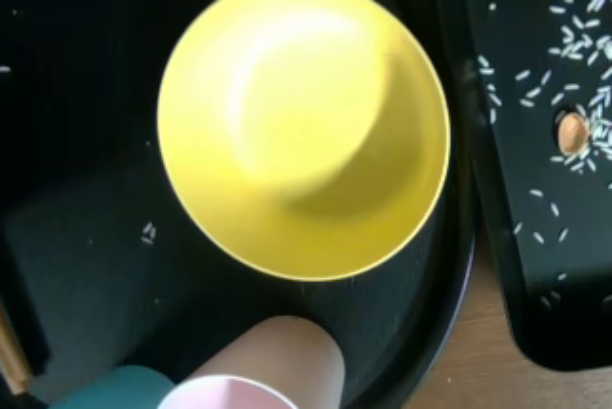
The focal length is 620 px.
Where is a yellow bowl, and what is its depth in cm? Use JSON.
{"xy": [301, 113], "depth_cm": 28.6}
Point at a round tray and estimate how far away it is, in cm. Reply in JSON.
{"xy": [27, 12], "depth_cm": 29.4}
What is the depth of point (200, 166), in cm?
28.3
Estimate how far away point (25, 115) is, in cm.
31.1
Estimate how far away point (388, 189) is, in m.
0.286
